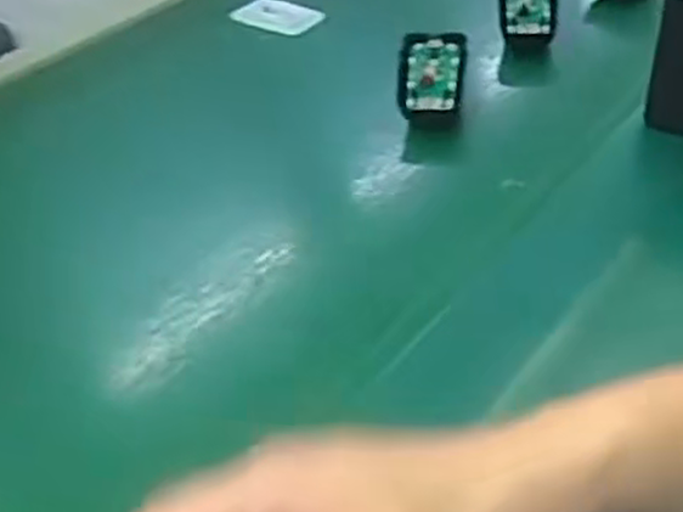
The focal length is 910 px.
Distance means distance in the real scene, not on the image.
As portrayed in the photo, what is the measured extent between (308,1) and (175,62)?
127mm

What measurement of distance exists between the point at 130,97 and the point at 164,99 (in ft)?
0.08

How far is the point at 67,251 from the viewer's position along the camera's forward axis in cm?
71.8

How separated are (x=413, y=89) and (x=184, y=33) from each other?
0.681 ft

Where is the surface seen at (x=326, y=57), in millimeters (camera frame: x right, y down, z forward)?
(-11, -156, 723)

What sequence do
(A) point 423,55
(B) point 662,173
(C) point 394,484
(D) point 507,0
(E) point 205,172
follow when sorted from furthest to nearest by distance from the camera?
(E) point 205,172, (D) point 507,0, (A) point 423,55, (B) point 662,173, (C) point 394,484

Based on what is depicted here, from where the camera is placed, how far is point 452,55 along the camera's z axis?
590mm

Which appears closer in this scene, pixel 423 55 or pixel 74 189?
pixel 423 55

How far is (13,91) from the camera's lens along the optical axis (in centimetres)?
64.6

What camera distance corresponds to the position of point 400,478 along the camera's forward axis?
0.754 feet

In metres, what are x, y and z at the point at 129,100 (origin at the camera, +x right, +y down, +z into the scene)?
(-0.155, -0.114, 0.688)

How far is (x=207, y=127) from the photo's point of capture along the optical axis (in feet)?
2.35

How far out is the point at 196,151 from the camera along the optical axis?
2.368 feet

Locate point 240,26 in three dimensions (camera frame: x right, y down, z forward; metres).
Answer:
(-0.078, -0.178, 0.716)

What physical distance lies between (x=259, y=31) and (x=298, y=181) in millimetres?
122

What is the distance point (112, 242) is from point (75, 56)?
0.15 m

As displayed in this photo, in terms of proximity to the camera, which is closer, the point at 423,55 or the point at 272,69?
the point at 423,55

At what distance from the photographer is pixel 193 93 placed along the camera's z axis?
704 mm

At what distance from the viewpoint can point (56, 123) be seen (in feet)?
2.21

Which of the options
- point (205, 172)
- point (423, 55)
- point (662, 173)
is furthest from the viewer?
point (205, 172)

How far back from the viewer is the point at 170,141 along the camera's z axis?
711 mm

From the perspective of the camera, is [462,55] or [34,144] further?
[34,144]

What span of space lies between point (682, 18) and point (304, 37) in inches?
12.13
